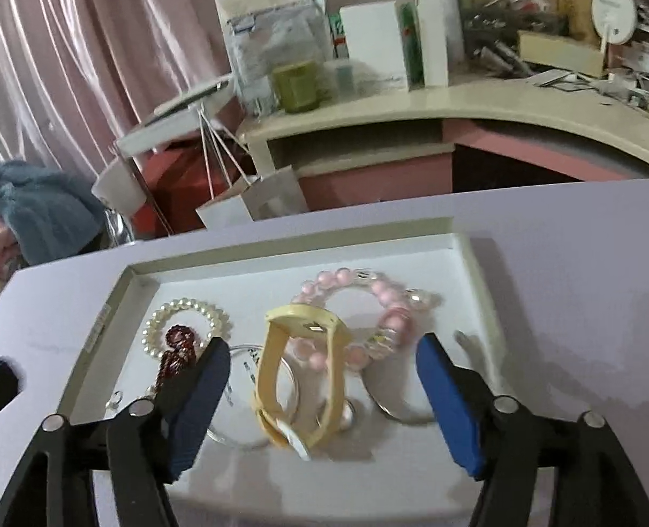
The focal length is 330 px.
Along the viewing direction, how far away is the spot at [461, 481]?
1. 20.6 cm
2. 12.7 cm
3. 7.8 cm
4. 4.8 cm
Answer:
2.
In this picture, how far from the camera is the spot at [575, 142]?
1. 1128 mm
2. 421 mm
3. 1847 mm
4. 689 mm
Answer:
2.
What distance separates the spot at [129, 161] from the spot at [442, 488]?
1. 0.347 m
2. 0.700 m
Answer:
2.
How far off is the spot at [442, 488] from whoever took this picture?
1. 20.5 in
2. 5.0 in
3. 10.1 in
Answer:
2.
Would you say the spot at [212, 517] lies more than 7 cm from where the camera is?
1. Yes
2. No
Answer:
1.
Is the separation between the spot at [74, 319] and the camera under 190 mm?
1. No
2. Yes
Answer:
1.
